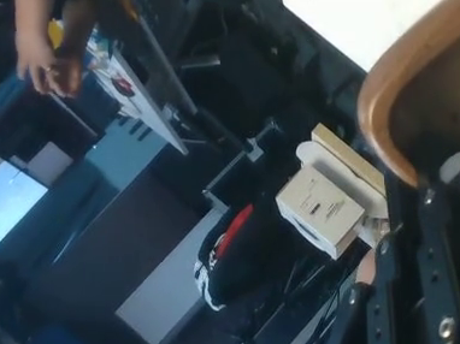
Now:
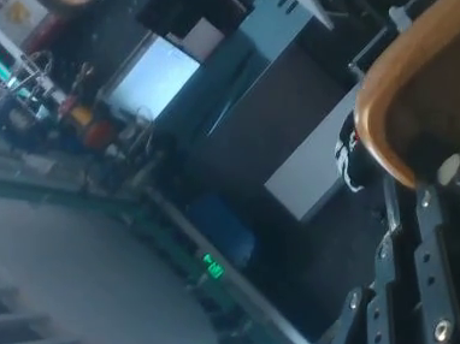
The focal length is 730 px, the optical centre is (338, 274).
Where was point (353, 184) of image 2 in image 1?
[214, 303]
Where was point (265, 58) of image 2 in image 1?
[114, 186]
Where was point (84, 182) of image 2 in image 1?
out of view
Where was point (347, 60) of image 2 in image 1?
[201, 187]
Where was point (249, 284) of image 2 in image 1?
out of view
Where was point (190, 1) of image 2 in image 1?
[38, 124]
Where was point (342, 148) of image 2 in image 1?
[201, 267]
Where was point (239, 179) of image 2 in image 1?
[87, 308]
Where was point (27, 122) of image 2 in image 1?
out of view
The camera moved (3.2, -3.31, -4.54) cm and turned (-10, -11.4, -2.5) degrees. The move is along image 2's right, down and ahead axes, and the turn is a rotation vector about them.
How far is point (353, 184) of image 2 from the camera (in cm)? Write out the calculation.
Same point in image 1: (214, 303)
Lens distortion: small
Corrected for the turn = (214, 303) rotated by (10, 11.4, 2.5) degrees = (362, 173)
Shift in y = 173 - 184 = -11 px
Pixels from centre = 173 - 274 = -101 px
Depth = (focal length * move down - pixels from centre * move ahead) / shift = (730 * (-3.31) - (-101) * (-4.54)) / (-11) = (-2416.3 - 458.54) / (-11) = -2874.84 / (-11) = 261.3 cm
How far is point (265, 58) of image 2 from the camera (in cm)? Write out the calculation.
Same point in image 1: (114, 186)
Lens distortion: small
Corrected for the turn = (114, 186) rotated by (10, 11.4, 2.5) degrees = (267, 52)
Shift in y = 52 - 58 = -6 px, too small to triangulate
Estimated depth: about 452.6 cm
